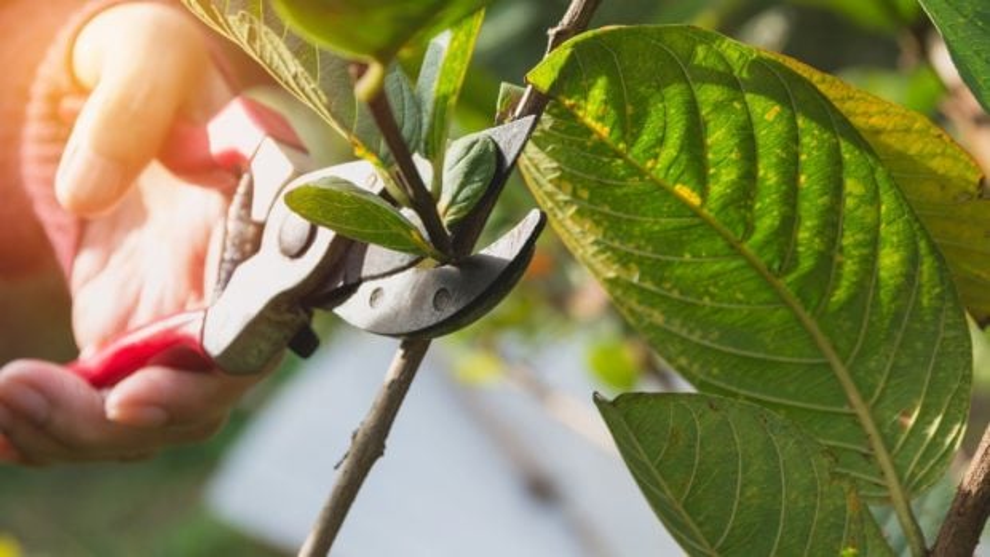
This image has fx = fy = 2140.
> Would the green leaf near column 756, row 243 make it through a 0.05m-wide passage?
nope
> Estimate how far from the lens the curved metal blade near column 444, row 289 is. Use a full sentence.
From where the picture was taken, the curved metal blade near column 444, row 289 is about 0.578m away.
> Looking at this photo, what's the depth of the pruning shears near column 308, row 260? Use a full sentence.
The scene depth at the pruning shears near column 308, row 260 is 0.664m.
